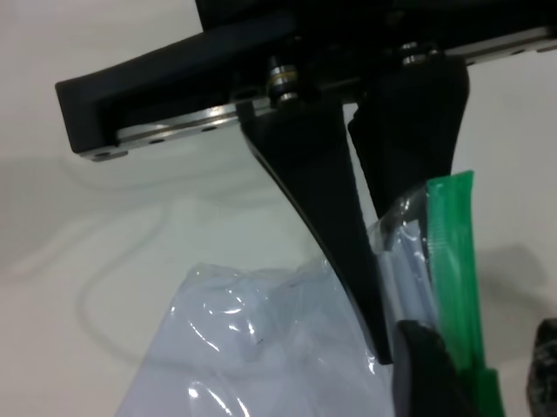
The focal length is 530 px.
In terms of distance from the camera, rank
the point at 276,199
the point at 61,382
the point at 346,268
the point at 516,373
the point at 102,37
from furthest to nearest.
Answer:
the point at 102,37, the point at 276,199, the point at 61,382, the point at 516,373, the point at 346,268

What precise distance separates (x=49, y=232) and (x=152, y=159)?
8.2 cm

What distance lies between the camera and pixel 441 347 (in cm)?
10.8

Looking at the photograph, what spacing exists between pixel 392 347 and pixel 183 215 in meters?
0.215

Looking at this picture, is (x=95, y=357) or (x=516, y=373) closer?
(x=516, y=373)

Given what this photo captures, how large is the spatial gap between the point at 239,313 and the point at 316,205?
163mm

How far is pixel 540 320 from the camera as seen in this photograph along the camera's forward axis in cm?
23.9

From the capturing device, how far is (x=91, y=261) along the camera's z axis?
1.054ft

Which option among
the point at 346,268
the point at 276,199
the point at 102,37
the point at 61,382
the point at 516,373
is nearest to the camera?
the point at 346,268

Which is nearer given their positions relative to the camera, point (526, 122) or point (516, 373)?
point (516, 373)

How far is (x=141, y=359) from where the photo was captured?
0.888ft

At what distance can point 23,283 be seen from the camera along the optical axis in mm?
322

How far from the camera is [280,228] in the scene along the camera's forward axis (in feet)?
0.997

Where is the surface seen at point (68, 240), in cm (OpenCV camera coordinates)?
(-13.0, 1.7, 33.6)

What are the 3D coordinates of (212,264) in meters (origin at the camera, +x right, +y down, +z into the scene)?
(-0.034, 0.029, 0.299)

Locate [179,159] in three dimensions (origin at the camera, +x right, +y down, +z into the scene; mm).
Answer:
(-64, -37, 362)

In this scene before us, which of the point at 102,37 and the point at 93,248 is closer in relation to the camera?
the point at 93,248

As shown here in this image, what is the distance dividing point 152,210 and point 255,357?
12.6 centimetres

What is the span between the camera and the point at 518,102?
327mm

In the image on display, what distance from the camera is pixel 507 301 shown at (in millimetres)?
248

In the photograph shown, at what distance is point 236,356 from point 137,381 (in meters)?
0.051

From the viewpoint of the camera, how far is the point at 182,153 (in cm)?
36.5
